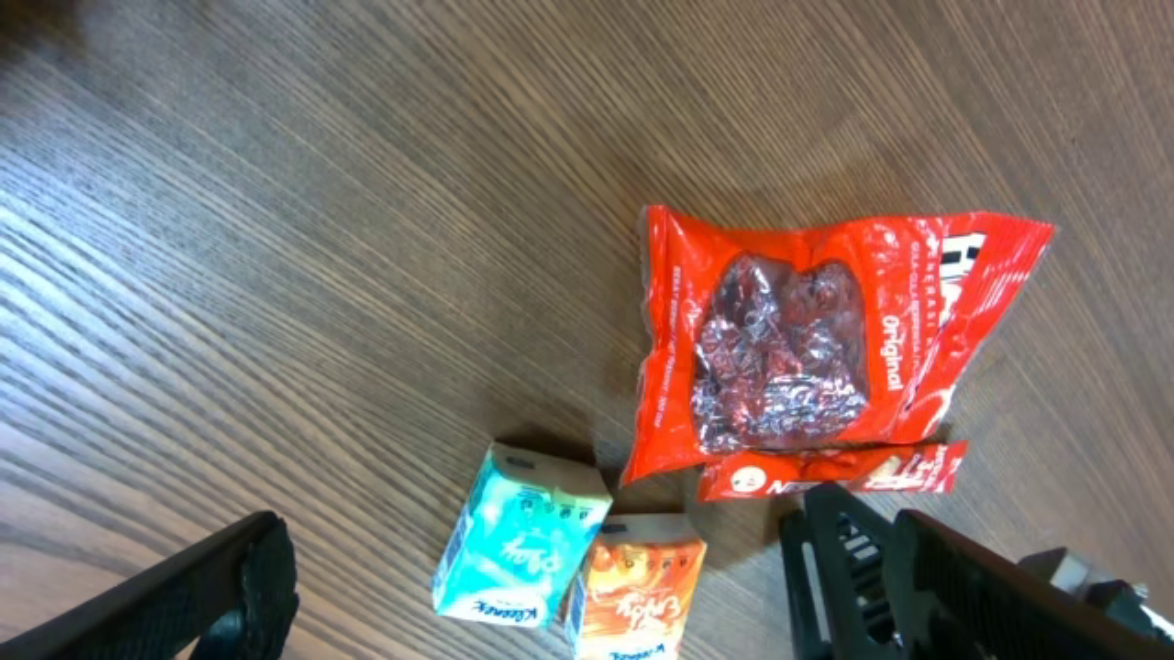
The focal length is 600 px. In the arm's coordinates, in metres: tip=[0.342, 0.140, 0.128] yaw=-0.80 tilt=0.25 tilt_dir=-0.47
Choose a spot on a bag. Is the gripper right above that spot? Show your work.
Bag: at (820, 327)
Where the gripper would land: (497, 286)
Gap right in the picture ≈ 0.115 m
Gap up in the picture ≈ -0.011 m
Picture right, in the arm's axes = (cos(yaw), sin(yaw)) = (cos(-0.80), sin(-0.80)) = (0.697, -0.717)
Picture up, in the arm's axes = (-sin(yaw), cos(yaw)) = (0.717, 0.697)
Move = gap right × picture right + gap up × picture up = 0.115 × (0.697, -0.717) + (-0.011) × (0.717, 0.697) = (0.072, -0.090) m
New position = tip + move = (0.342, 0.140) + (0.072, -0.090) = (0.414, 0.050) m
Distance to move = √(0.072² + (-0.090)²) = 0.115 m
Lined up (within 0.02 m)? 0.115 ≥ 0.02, so no
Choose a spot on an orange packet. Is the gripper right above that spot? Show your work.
Orange packet: at (633, 587)
Where the gripper would land: (497, 286)
Gap right in the picture ≈ 0.052 m
Gap up in the picture ≈ -0.133 m
Picture right, in the arm's axes = (cos(yaw), sin(yaw)) = (cos(-0.80), sin(-0.80)) = (0.697, -0.717)
Picture up, in the arm's axes = (-sin(yaw), cos(yaw)) = (0.717, 0.697)
Move = gap right × picture right + gap up × picture up = 0.052 × (0.697, -0.717) + (-0.133) × (0.717, 0.697) = (-0.059, -0.130) m
New position = tip + move = (0.342, 0.140) + (-0.059, -0.130) = (0.283, 0.010) m
Distance to move = √((-0.059)² + (-0.130)²) = 0.143 m
Lined up (within 0.02 m)? 0.143 ≥ 0.02, so no
